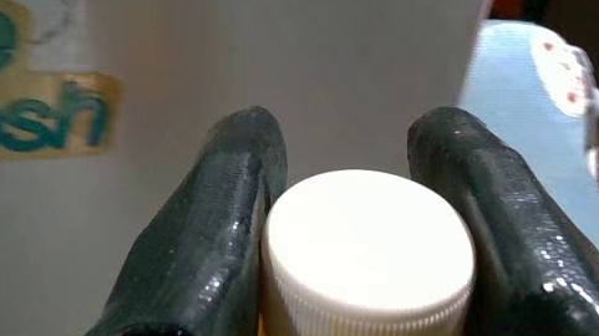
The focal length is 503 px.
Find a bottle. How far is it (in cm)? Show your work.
Position in the image: (362, 284)
Opposite edges: (262, 284), (471, 291)
Size in pixels = sqrt((471 - 262)^2 + (291 - 284)^2) = 209 px
Real size: about 2.6 cm
Depth = focal length * real size / size in pixels = 503 * 2.6 / 209 = 6.3 cm
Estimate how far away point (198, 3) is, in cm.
24.8
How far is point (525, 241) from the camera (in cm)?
6.1
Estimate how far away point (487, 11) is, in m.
0.347
